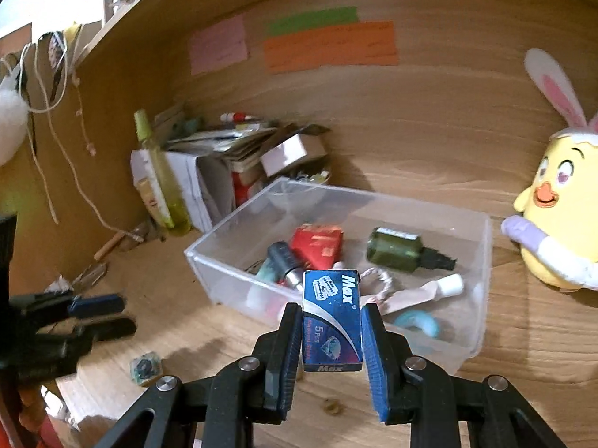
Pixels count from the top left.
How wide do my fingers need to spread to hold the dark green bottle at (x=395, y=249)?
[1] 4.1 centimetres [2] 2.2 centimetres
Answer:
[1]
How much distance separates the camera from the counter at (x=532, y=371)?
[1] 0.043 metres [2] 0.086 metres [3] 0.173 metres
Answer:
[3]
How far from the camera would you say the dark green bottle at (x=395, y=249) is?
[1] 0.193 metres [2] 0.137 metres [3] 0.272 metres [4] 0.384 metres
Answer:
[3]
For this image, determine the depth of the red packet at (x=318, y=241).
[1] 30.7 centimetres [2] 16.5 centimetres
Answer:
[1]
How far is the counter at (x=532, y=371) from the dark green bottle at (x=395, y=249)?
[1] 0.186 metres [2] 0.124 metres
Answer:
[1]
